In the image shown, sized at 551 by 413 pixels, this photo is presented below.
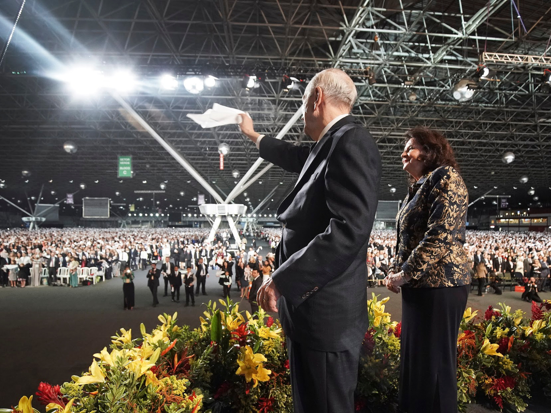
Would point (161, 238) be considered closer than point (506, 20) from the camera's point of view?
No

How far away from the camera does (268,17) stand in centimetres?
963

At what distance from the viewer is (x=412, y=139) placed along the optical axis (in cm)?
196

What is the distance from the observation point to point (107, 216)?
18743 mm

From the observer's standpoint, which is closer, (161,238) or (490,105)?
(490,105)

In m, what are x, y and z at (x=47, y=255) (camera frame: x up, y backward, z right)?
(-2.06, -13.11, -9.60)

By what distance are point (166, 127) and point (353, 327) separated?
806 inches

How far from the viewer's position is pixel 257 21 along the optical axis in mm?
8822

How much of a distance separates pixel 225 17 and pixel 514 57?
8.21 m

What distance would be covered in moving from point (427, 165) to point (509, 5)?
34.9 ft

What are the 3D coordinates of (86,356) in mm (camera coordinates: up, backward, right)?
(-2324, -4806, -2919)

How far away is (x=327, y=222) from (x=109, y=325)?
6.92 meters

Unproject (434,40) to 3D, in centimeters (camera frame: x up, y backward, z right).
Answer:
(584, -1108, 558)

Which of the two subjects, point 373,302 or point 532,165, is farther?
point 532,165

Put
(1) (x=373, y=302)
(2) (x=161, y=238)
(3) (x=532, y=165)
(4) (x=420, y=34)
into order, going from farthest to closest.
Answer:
(3) (x=532, y=165) > (2) (x=161, y=238) > (4) (x=420, y=34) > (1) (x=373, y=302)

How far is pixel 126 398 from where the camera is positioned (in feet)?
4.78

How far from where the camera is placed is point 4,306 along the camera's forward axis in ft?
26.9

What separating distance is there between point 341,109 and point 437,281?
1028 millimetres

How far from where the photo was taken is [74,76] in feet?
33.3

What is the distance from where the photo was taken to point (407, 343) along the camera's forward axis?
1723 millimetres

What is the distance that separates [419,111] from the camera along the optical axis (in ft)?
58.3

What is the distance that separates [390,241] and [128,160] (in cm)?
1680

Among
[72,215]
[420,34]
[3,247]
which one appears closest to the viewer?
[420,34]
